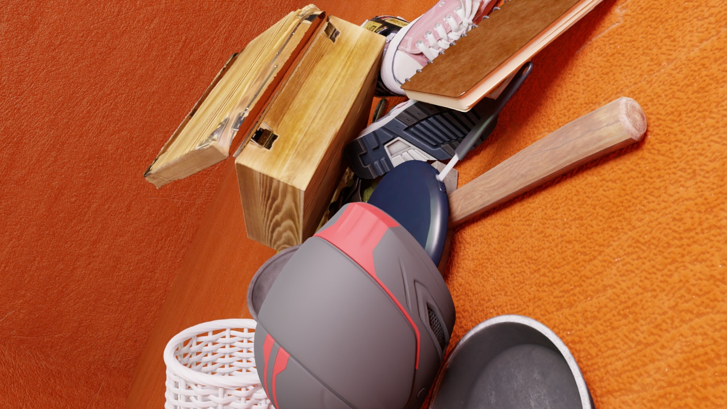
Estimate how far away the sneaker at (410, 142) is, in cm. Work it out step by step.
Opposite edges: (345, 148), (490, 111)
Real size across the line of sight ≈ 20.3 cm
Size in the image = sqrt((490 - 345)^2 + (148 - 111)^2) = 150 px
Focal length ≈ 520 px
Distance = focal length * real size / size in the image = 520 * 20.3 / 150 = 70.4 cm
